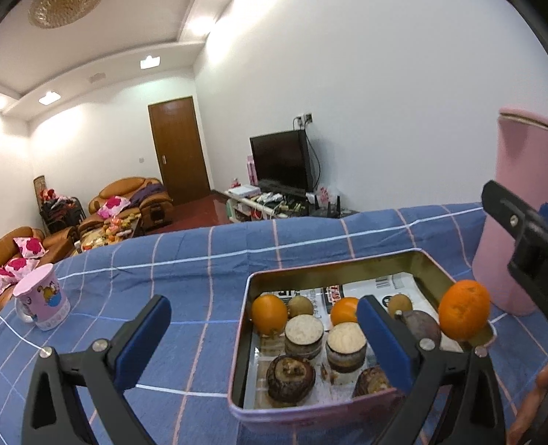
Prompt: I want the depth gap: how far behind pixel (353,239) is pixel (152,151)?
A: 333 cm
B: 181 cm
Response: A

Prompt: For pixel (128,398) and pixel (251,164), which is farther from the camera?
A: pixel (128,398)
B: pixel (251,164)
Response: B

Prompt: the depth at pixel (273,309)?
A: 35 cm
B: 115 cm
C: 20 cm
D: 64 cm
Response: C

Prompt: What depth would a depth sensor at the camera report for pixel (117,104)?
A: 197 cm
B: 299 cm
Response: B

Prompt: If I'm looking through this camera, how far away is pixel (244,49)?
A: 185 cm
B: 100 cm
Response: A

